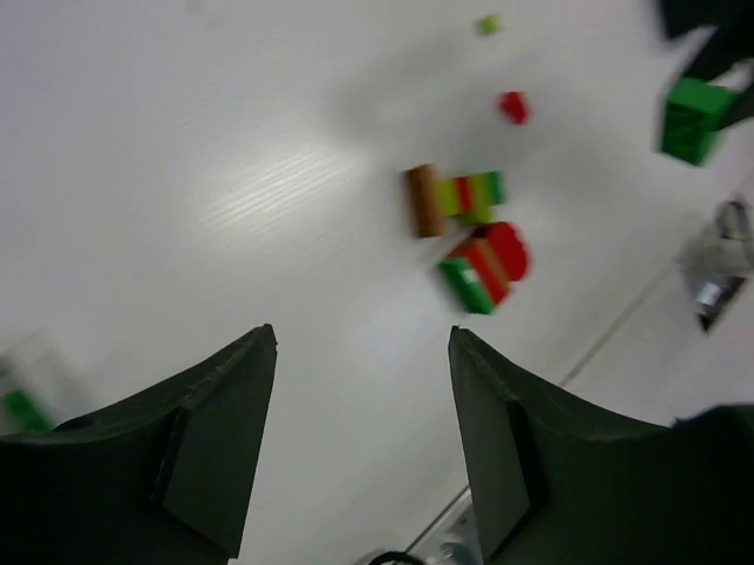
Question: Could you estimate how far the green brick @ (462, 277) is from the fingertips of the gripper? Tell me briefly.
Answer: The distance from the fingertips to the green brick @ (462, 277) is 0.287 m.

Question: left shift needed to align gripper with the green lego @ (698, 105)? Return a boolean.
Answer: false

Question: if the hand moves 0.3 m straight ahead, does it still fall short of the green lego @ (698, 105)
Return a boolean.
Answer: false

